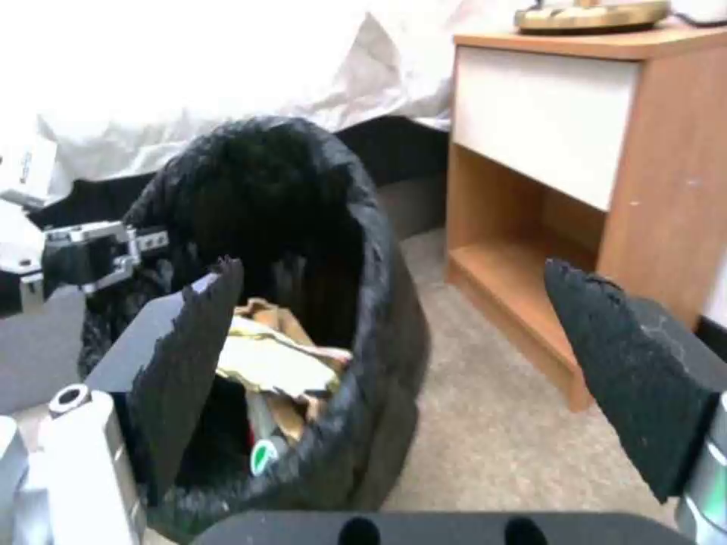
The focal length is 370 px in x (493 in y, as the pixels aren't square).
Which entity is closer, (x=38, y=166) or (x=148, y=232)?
(x=38, y=166)

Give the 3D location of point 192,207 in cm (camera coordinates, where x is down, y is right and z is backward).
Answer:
(-5.0, -17.6, -37.9)

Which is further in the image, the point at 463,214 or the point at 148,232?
the point at 463,214

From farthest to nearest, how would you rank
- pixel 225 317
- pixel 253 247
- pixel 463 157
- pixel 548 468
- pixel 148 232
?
pixel 463 157, pixel 548 468, pixel 253 247, pixel 148 232, pixel 225 317

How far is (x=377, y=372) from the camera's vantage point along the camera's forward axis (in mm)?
253

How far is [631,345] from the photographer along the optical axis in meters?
0.087

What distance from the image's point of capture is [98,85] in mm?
566

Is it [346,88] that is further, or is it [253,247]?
[346,88]

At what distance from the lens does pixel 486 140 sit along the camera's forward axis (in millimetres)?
738

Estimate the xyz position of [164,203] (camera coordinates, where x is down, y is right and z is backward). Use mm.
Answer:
(-52, -197, -364)

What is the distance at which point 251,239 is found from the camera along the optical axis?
1.367 ft

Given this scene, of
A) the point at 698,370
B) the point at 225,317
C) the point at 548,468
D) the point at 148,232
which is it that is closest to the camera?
the point at 698,370

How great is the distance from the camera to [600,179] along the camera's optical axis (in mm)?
528

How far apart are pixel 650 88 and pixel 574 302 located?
50.2cm

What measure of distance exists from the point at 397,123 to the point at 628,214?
49.6cm

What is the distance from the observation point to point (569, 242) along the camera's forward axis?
3.066 ft

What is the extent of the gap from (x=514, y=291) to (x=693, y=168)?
334mm

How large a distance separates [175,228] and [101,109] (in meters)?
0.336

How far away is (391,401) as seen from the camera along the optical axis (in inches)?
11.09

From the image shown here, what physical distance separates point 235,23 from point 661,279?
795 mm

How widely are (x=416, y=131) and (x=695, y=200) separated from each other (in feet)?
1.762

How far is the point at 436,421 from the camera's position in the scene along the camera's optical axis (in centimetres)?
65.6

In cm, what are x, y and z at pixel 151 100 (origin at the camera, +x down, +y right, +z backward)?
(-21.2, -34.8, -60.1)
